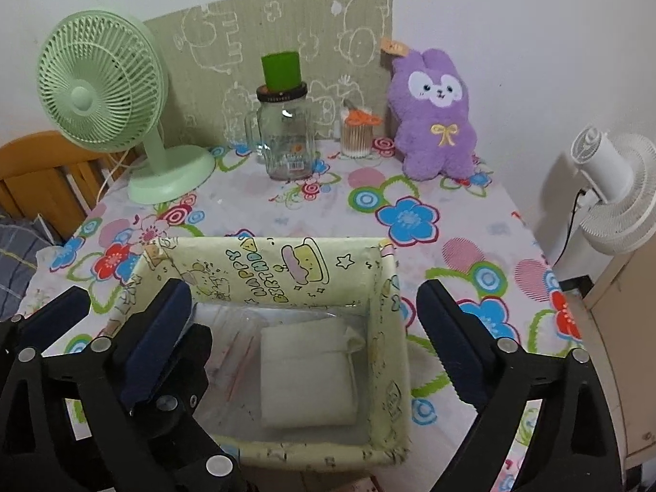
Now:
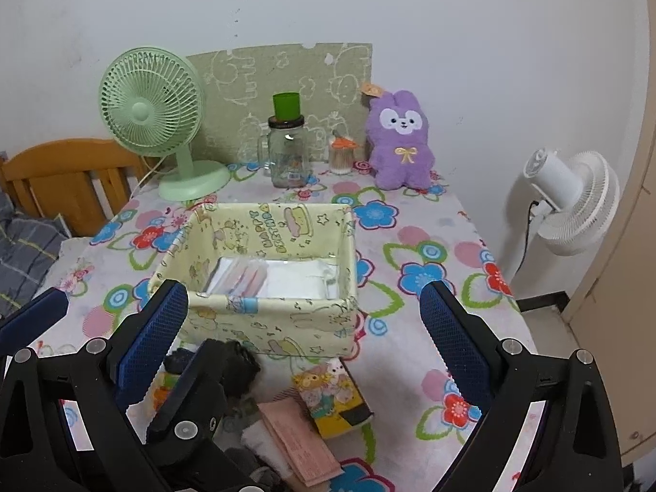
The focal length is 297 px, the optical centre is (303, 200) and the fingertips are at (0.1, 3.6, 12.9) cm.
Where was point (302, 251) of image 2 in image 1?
[312, 301]
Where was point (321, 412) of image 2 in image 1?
out of view
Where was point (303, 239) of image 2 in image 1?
[313, 287]
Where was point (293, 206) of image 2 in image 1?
[296, 242]
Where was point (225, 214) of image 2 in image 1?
[191, 254]
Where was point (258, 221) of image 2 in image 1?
[240, 264]
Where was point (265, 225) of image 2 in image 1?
[253, 270]
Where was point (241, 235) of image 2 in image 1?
[219, 281]
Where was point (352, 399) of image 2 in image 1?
out of view
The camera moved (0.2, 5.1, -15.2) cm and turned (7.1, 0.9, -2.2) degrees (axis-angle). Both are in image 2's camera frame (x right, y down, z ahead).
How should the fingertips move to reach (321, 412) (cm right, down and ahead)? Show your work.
In image 1: out of view, so can't triangulate
Estimated depth ≈ 21.1 cm
Right of the camera ≈ 1.6 cm
Down from the camera ≈ 18.6 cm
Offset = (right, down, depth) − fingertips = (1.6, 18.6, 21.1) − (0.1, 3.6, 12.9) = (1.5, 15.0, 8.2) cm
If I closed now, would that point be between the fingertips? no
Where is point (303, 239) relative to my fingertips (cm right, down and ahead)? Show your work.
In image 1: (313, 287)
Lens distortion: small
Without the rotation = (313, 287) rotated by (-7.1, -0.9, 2.2) degrees = (304, 329)
Disparity in y = 329 − 239 = 90 px
Pixels from centre = 329 − 200 = 129 px
Depth = (focal length × move down − pixels from centre × move ahead) / disparity = (297 × 5.1 − 129 × (-15.2)) / 90 = (1514.7 − (-1960.8)) / 90 = 3475.5 / 90 = 38.6 cm
Right of the camera = (x − centre x) × depth / focal length = (303 − 303) × 38.6 / 297 = 0.0 cm
Down from the camera = (y − centre y) × depth / focal length = (239 − 200) × 38.6 / 297 = 5.1 cm
Offset = (right, down, depth) − fingertips = (0.0, 5.1, 38.6) − (0.1, 3.6, 12.9) = (-0.1, 1.5, 25.7) cm
If I closed now, would that point be between the fingertips? no
